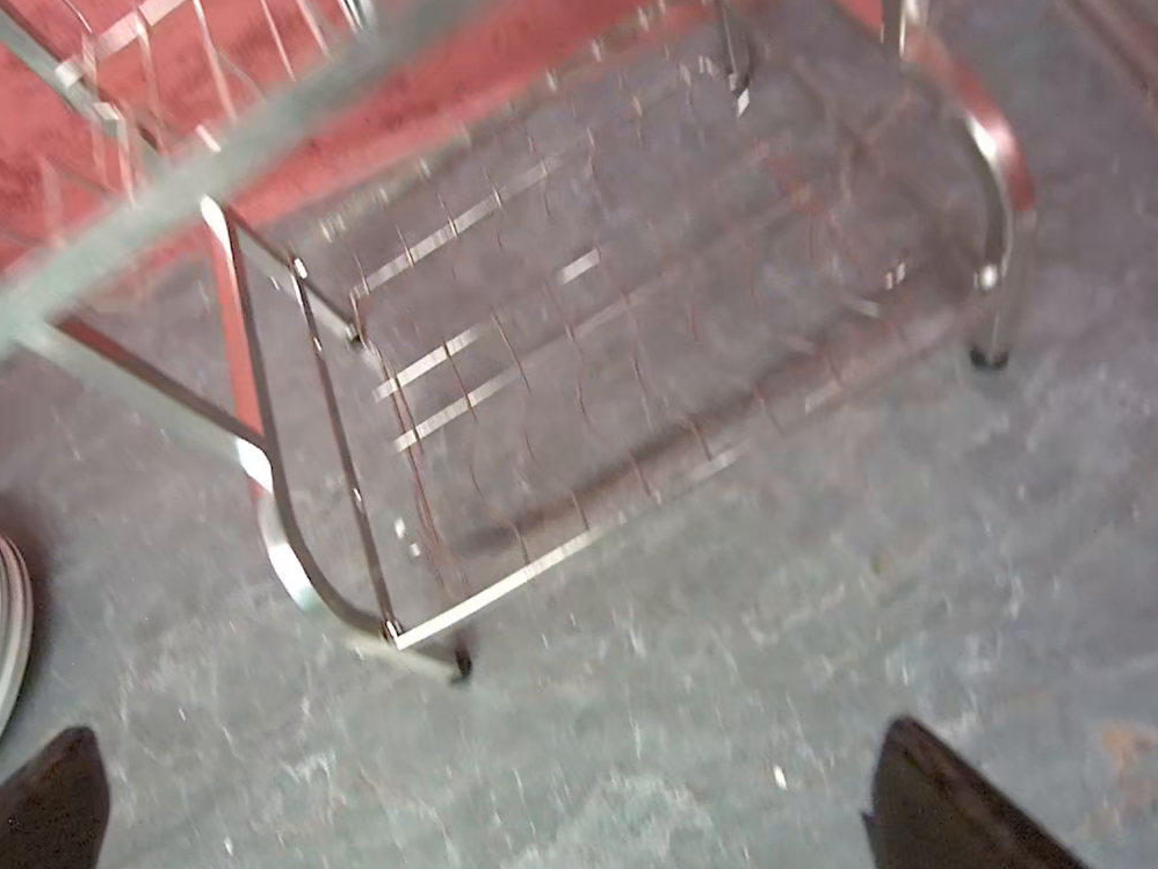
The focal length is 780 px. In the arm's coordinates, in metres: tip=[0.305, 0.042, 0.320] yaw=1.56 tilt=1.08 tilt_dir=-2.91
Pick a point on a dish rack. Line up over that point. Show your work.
Dish rack: at (671, 251)
Where the gripper would land: (775, 851)
Offset right in the image ≈ -0.004 m
Offset up in the image ≈ 0.298 m
Image right, in the arm's axes = (cos(yaw), sin(yaw)) = (cos(1.56), sin(1.56)) = (0.011, 1.000)
Image up, in the arm's axes = (-sin(yaw), cos(yaw)) = (-1.000, 0.011)
Move = offset right × image right + offset up × image up = -0.004 × (0.011, 1.000) + 0.298 × (-1.000, 0.011) = (-0.298, -0.001) m
Goal = tip + move = (0.305, 0.042) + (-0.298, -0.001) = (0.007, 0.041) m
Distance to move = √((-0.298)² + (-0.001)²) = 0.298 m
Already lined up (within 0.02 m)? 0.298 ≥ 0.02, so no
